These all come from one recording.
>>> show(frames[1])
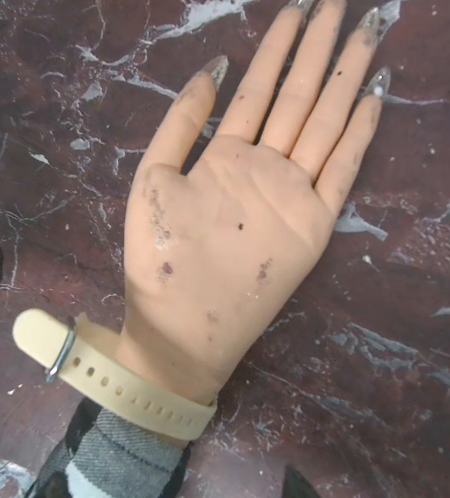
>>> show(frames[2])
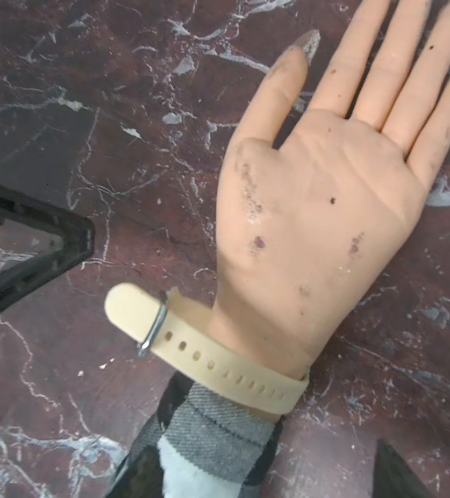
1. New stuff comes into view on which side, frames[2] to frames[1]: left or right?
right
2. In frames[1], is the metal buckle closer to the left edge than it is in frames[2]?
yes
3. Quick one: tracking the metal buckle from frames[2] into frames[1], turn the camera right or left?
left
